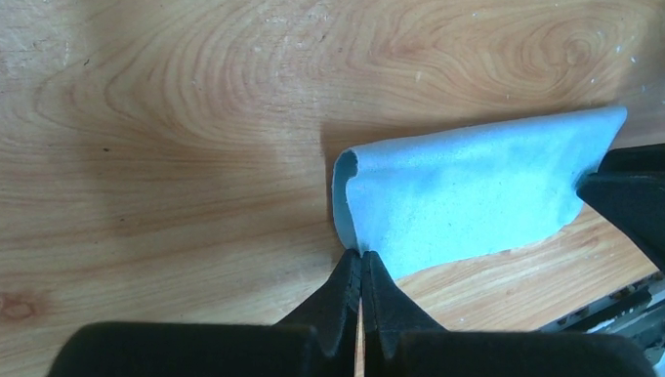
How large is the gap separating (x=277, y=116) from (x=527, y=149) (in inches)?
3.88

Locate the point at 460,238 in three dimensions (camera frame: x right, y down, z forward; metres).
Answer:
(0.053, 0.021, 0.172)

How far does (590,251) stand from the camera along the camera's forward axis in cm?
23.4

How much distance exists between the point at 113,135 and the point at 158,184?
0.016 m

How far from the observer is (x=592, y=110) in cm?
16.8

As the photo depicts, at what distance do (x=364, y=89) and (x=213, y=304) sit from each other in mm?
84

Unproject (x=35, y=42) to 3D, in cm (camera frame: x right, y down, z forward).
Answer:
(-6.1, -3.0, 9.2)

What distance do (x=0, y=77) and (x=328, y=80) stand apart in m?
0.074

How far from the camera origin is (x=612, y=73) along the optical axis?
0.173 metres

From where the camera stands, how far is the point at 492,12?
0.135 meters

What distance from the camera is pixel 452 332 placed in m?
0.033

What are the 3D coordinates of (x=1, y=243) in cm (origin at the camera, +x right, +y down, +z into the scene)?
(-7.9, 1.3, 10.6)

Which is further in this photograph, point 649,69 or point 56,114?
point 649,69

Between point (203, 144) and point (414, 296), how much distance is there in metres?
0.114

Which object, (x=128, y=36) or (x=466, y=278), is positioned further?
(x=466, y=278)

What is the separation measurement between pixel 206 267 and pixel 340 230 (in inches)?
1.74

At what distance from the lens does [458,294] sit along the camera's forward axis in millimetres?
196

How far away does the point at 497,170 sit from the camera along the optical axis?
0.520 feet

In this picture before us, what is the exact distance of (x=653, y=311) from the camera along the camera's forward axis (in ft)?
1.077

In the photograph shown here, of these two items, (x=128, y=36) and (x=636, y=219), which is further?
(x=636, y=219)

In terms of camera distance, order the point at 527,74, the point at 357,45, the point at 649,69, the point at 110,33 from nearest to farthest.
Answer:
the point at 110,33
the point at 357,45
the point at 527,74
the point at 649,69

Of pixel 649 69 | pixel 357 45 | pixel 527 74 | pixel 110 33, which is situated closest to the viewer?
pixel 110 33

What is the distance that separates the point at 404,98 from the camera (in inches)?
5.32
